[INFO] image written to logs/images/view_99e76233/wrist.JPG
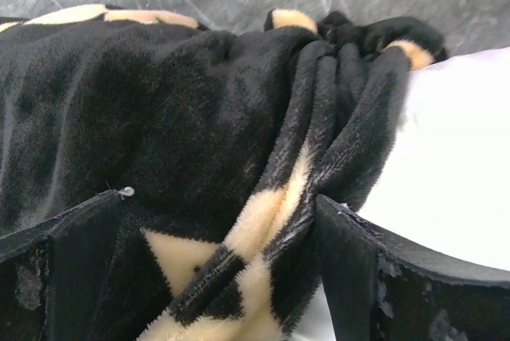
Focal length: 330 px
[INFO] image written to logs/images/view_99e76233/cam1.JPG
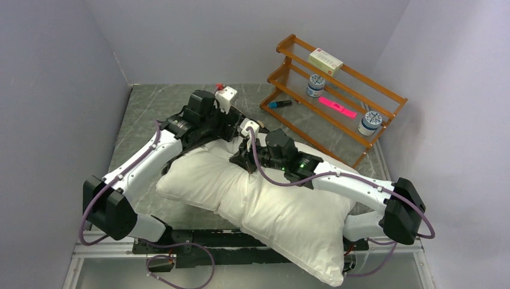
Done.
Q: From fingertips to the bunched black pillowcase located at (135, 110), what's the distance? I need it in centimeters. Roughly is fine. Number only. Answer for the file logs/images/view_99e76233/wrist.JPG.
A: 6
